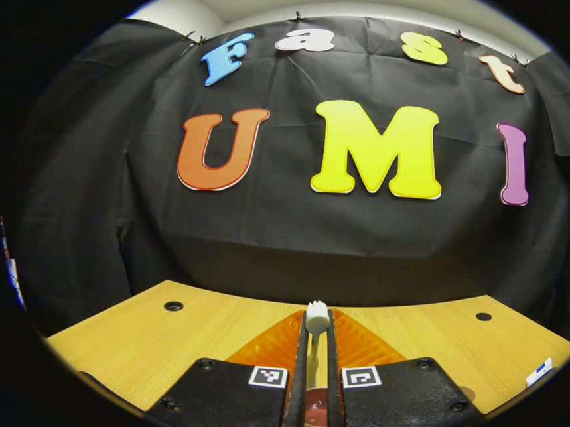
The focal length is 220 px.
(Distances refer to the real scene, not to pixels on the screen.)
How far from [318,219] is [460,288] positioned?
0.46 metres

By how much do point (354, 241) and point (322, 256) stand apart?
0.269ft

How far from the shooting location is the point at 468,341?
0.21 meters

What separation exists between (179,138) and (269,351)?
0.70 m

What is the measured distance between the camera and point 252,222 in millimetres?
513

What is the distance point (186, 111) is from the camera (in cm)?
59.2

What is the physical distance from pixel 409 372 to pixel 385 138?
537mm

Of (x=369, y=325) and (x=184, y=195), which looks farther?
(x=184, y=195)

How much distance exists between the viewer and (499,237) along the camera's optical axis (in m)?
0.36

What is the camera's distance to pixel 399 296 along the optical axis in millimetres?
440

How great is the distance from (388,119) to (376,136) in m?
0.07

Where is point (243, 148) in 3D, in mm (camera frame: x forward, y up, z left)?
(544, 199, 116)

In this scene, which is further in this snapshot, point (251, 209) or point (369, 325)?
point (251, 209)

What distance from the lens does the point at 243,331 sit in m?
0.35

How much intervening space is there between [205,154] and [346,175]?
39.7 centimetres

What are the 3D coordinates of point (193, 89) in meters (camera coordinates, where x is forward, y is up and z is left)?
(0.596, 0.510, 0.360)

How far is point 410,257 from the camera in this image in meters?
0.42

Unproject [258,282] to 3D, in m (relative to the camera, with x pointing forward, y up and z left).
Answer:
(0.513, -0.196, 0.073)

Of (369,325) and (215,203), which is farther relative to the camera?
(215,203)

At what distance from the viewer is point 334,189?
478 mm

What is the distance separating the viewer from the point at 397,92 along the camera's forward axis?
0.46m
